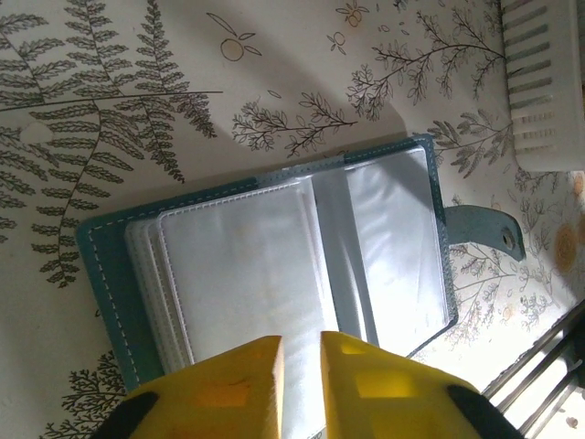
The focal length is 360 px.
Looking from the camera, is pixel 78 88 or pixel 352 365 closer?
pixel 352 365

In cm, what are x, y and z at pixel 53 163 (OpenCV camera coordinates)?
(-6.7, -1.6, 9.8)

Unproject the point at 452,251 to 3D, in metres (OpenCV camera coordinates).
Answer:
(0.087, 0.017, 0.197)

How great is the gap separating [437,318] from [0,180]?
184 mm

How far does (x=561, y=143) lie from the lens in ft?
0.67

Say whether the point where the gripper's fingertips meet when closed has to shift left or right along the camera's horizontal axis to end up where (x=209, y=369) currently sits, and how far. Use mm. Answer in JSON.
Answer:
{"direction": "left", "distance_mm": 19}

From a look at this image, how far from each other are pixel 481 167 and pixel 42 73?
0.705 feet

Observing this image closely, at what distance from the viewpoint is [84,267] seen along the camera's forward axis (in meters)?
0.10

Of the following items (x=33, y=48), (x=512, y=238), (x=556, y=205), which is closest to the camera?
(x=33, y=48)

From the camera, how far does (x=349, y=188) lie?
14.5 cm

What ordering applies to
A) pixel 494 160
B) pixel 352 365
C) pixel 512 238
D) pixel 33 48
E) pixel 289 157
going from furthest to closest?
pixel 494 160, pixel 512 238, pixel 289 157, pixel 33 48, pixel 352 365

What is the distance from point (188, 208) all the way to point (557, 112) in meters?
0.21

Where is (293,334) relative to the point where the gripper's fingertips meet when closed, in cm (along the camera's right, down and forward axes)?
(-0.2, 0.7, 3.5)

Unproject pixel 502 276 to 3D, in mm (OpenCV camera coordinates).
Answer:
(133, 36, 227)

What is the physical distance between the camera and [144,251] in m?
0.10

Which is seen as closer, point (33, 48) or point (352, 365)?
point (352, 365)

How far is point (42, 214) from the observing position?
97mm

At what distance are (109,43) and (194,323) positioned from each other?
0.287ft

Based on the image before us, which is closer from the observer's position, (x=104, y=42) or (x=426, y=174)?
(x=104, y=42)

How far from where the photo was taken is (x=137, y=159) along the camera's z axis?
110 millimetres

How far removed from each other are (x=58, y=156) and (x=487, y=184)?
0.716ft

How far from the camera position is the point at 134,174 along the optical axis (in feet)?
0.36

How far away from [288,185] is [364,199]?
0.126 ft

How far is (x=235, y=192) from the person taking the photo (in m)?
0.12

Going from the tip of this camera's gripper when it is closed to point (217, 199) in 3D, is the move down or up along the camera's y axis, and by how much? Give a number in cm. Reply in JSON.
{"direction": "up", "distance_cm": 4.1}

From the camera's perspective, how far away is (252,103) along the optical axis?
0.429 ft

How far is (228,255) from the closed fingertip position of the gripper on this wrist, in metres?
0.04
